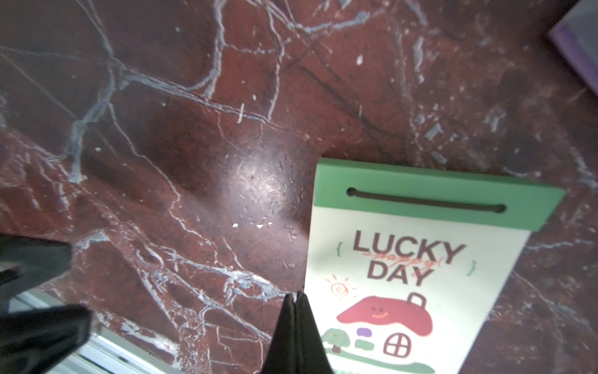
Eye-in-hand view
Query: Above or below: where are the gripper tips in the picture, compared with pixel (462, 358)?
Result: above
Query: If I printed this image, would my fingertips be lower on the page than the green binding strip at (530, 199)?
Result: yes
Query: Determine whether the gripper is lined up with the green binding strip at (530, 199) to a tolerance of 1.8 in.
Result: no
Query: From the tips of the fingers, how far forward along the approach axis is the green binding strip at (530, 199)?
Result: 0.009 m
